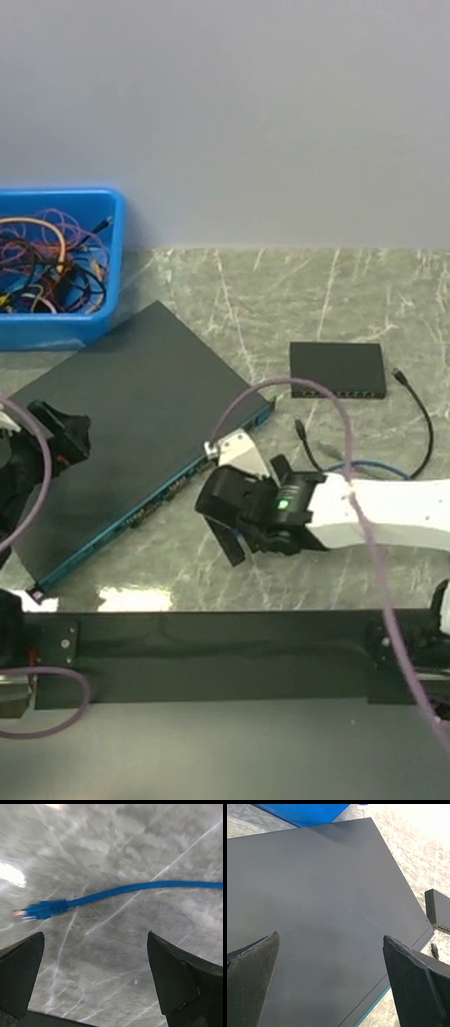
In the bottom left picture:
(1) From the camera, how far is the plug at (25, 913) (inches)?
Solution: Its depth is about 6.0 in.
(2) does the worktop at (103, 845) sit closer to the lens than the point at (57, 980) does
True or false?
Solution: true
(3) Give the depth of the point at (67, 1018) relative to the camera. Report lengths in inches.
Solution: 8.1 in.
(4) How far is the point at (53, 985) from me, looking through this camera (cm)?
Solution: 18.6 cm or so.
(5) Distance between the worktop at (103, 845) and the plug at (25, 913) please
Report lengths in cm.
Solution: roughly 8.6 cm
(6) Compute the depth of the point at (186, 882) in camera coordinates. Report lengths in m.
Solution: 0.176 m from the camera.
